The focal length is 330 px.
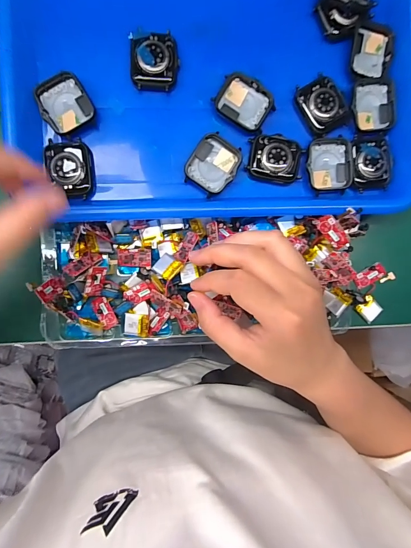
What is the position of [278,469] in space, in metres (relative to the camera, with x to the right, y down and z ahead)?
(0.056, 0.147, 0.244)

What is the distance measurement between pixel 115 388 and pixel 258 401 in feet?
0.597

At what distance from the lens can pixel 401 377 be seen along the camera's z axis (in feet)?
2.374

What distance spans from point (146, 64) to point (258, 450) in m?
0.319

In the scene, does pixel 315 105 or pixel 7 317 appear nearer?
pixel 315 105

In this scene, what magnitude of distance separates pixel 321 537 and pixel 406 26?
0.386 meters

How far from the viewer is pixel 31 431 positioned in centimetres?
67.1

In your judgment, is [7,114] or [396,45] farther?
[396,45]

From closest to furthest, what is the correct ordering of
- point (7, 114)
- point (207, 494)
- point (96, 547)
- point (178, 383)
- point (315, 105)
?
point (96, 547) < point (207, 494) < point (7, 114) < point (315, 105) < point (178, 383)

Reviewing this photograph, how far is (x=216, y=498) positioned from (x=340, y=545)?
0.253 ft

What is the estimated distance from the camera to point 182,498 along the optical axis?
0.216 metres

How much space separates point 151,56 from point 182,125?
5.3cm

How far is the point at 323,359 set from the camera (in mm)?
237

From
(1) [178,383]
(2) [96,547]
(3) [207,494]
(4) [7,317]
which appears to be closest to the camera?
(2) [96,547]

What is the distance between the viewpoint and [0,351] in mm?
763

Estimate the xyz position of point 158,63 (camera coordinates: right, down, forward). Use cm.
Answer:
(-3.6, -16.4, 26.3)

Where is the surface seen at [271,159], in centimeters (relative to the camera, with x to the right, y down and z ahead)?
(5.4, -9.4, 27.2)

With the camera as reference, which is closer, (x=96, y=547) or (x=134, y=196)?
(x=96, y=547)

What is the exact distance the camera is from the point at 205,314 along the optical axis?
0.228m

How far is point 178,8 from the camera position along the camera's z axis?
278 mm

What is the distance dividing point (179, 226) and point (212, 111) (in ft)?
0.327

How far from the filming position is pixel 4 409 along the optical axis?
68.5 cm

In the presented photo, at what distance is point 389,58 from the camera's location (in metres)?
0.286
